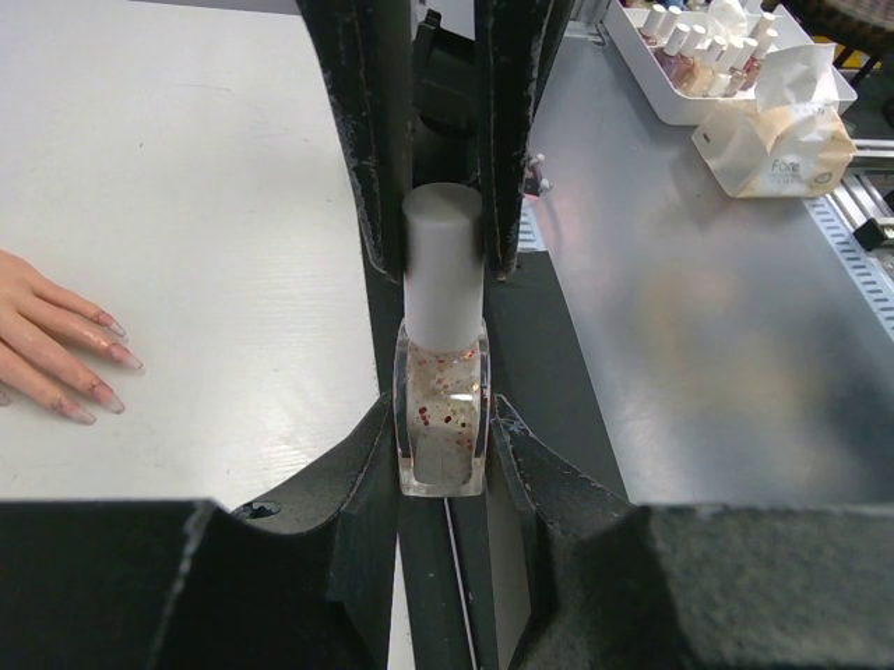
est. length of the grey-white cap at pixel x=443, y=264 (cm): 3.5
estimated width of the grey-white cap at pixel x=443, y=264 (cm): 1.5
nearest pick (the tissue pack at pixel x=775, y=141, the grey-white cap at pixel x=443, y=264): grey-white cap
